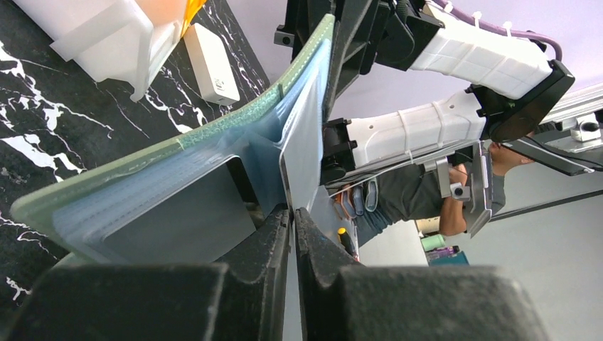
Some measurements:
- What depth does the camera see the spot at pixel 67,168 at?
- 8.3 inches from the camera.
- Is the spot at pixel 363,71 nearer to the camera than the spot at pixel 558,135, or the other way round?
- That would be the spot at pixel 363,71.
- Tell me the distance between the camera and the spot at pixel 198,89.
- I'd say 16.0 inches.
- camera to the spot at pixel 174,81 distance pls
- Maybe 14.2 inches.
